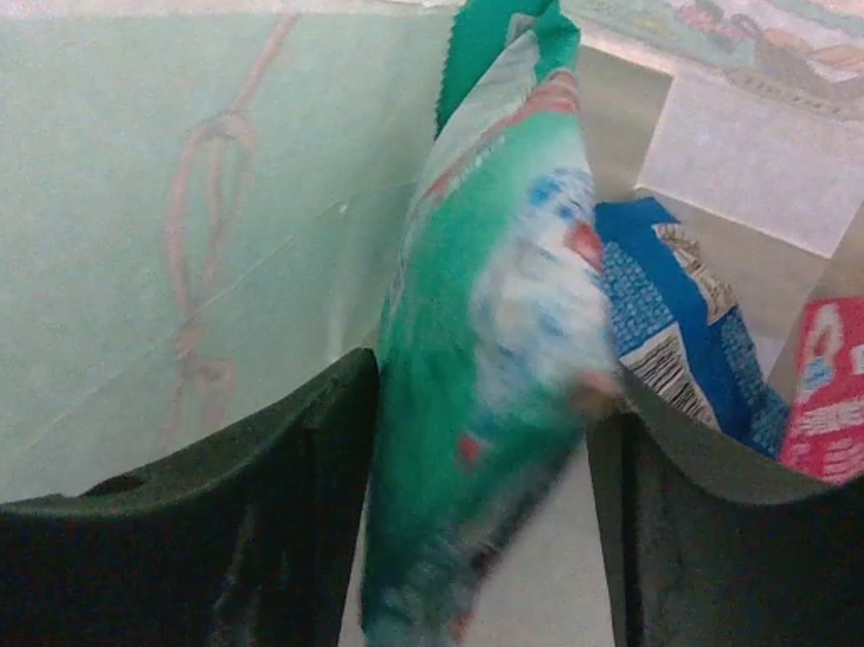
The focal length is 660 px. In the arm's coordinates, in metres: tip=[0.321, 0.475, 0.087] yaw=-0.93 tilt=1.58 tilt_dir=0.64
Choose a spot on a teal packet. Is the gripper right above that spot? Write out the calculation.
Teal packet: pixel (496, 347)
Going straight down, the gripper lands at: (493, 359)
Gap right in the picture ≈ -0.003 m
Gap up in the picture ≈ -0.022 m
Picture right, in the arm's axes = (cos(yaw), sin(yaw)) = (cos(-0.93), sin(-0.93)) = (0.598, -0.802)
Picture up, in the arm's axes = (-sin(yaw), cos(yaw)) = (0.802, 0.598)
Move = gap right × picture right + gap up × picture up = -0.003 × (0.598, -0.802) + (-0.022) × (0.802, 0.598) = (-0.019, -0.011) m
New position = tip + move = (0.321, 0.475) + (-0.019, -0.011) = (0.302, 0.464) m
Distance to move = √((-0.019)² + (-0.011)²) = 0.022 m
Lined up (within 0.02 m)? 0.022 ≥ 0.02, so no
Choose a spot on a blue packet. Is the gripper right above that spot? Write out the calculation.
Blue packet: pixel (683, 338)
Going straight down, the gripper lands at: (493, 359)
Gap right in the picture ≈ 0.058 m
Gap up in the picture ≈ 0.029 m
Picture right, in the arm's axes = (cos(yaw), sin(yaw)) = (cos(-0.93), sin(-0.93)) = (0.598, -0.802)
Picture up, in the arm's axes = (-sin(yaw), cos(yaw)) = (0.802, 0.598)
Move = gap right × picture right + gap up × picture up = 0.058 × (0.598, -0.802) + 0.029 × (0.802, 0.598) = (0.058, -0.029) m
New position = tip + move = (0.321, 0.475) + (0.058, -0.029) = (0.379, 0.446) m
Distance to move = √(0.058² + (-0.029)²) = 0.065 m
Lined up (within 0.02 m)? 0.065 ≥ 0.02, so no
